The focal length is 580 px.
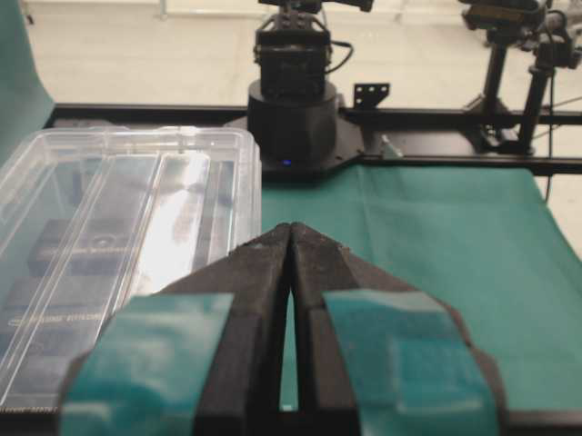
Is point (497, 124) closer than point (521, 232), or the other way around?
point (521, 232)

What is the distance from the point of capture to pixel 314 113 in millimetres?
667

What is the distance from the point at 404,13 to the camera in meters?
3.505

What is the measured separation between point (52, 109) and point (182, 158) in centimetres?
39.6

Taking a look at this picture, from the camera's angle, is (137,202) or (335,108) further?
(335,108)

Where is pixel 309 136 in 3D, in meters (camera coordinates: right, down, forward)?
(0.034, -0.092, 0.681)

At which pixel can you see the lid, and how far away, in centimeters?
(172, 219), 48.1 centimeters

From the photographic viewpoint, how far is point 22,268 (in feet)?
1.415

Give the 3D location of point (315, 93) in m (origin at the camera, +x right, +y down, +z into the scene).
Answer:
(0.040, -0.141, 0.670)

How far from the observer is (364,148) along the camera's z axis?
750mm

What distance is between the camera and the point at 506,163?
73.2 cm

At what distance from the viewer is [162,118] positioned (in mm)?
785

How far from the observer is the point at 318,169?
68.5 centimetres

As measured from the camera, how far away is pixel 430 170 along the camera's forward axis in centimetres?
72.9

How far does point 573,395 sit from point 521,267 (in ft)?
0.520

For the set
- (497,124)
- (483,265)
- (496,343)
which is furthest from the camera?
(497,124)

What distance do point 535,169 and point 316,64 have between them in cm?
31.8

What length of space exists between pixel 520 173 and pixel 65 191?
54.1cm
